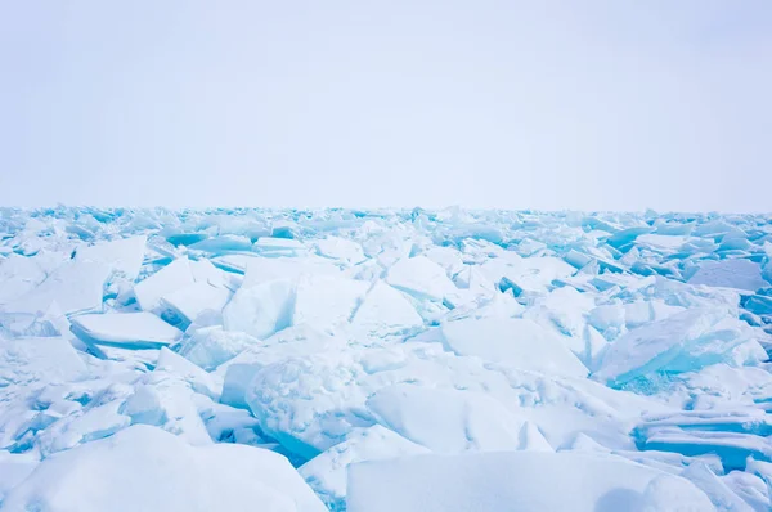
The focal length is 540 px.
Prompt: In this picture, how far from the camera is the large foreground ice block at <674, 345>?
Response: Its depth is about 311 centimeters.

